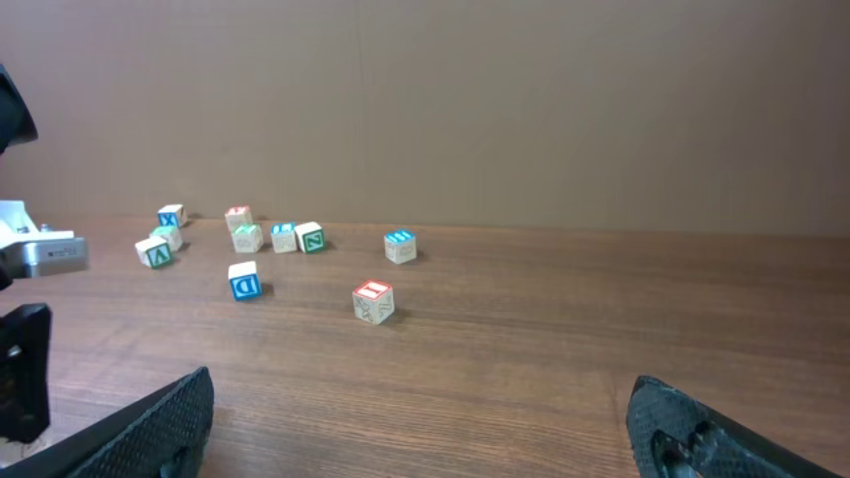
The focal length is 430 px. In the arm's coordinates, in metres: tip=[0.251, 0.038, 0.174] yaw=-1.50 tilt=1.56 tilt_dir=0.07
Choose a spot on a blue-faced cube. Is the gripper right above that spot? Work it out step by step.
Blue-faced cube: at (243, 276)
Going straight down, the gripper lands: below the picture
Offset right in the picture ≈ -0.209 m
Offset up in the picture ≈ 0.342 m
Picture right, in the arm's axes = (cos(yaw), sin(yaw)) = (cos(-1.50), sin(-1.50)) = (0.071, -0.997)
Picture up, in the arm's axes = (-sin(yaw), cos(yaw)) = (0.997, 0.071)
Move = offset right × picture right + offset up × picture up = -0.209 × (0.071, -0.997) + 0.342 × (0.997, 0.071) = (0.326, 0.233) m
New position = tip + move = (0.251, 0.038) + (0.326, 0.233) = (0.577, 0.271) m
Length of the move = √(0.326² + 0.233²) = 0.401 m
Lined up (within 0.02 m)? 0.401 ≥ 0.02, so no
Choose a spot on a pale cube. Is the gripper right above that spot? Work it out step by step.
Pale cube: at (373, 294)
Going straight down, the gripper lands: below the picture
Offset right in the picture ≈ -0.058 m
Offset up in the picture ≈ 0.292 m
Picture right, in the arm's axes = (cos(yaw), sin(yaw)) = (cos(-1.50), sin(-1.50)) = (0.071, -0.997)
Picture up, in the arm's axes = (-sin(yaw), cos(yaw)) = (0.997, 0.071)
Move = offset right × picture right + offset up × picture up = -0.058 × (0.071, -0.997) + 0.292 × (0.997, 0.071) = (0.287, 0.079) m
New position = tip + move = (0.251, 0.038) + (0.287, 0.079) = (0.538, 0.117) m
Length of the move = √(0.287² + 0.079²) = 0.298 m
Lined up (within 0.02 m)? 0.298 ≥ 0.02, so no
